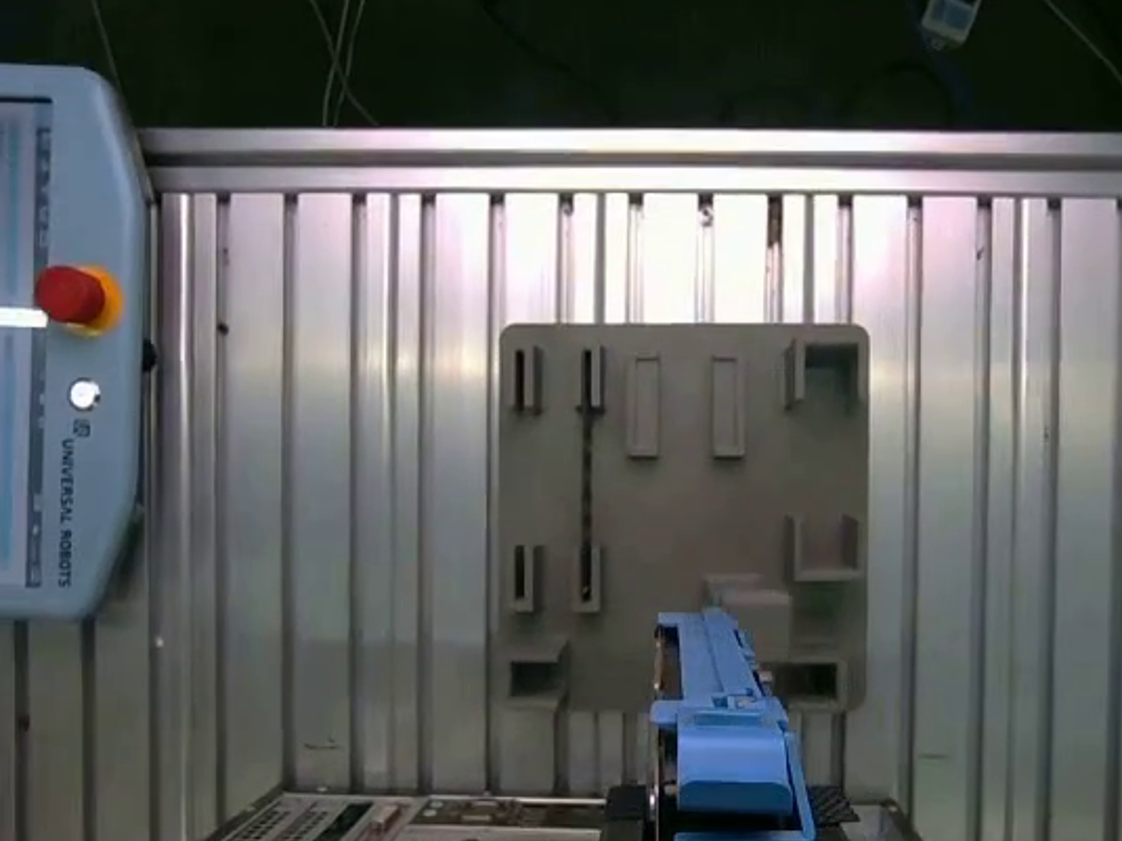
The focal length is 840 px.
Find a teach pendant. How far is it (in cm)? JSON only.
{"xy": [63, 349], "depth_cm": 44.0}
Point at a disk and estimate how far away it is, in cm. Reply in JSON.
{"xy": [724, 724], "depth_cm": 14.1}
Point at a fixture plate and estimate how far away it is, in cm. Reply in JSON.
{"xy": [684, 519], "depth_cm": 46.9}
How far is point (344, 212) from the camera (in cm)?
47.8
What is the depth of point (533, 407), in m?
0.46
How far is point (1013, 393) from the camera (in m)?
0.48
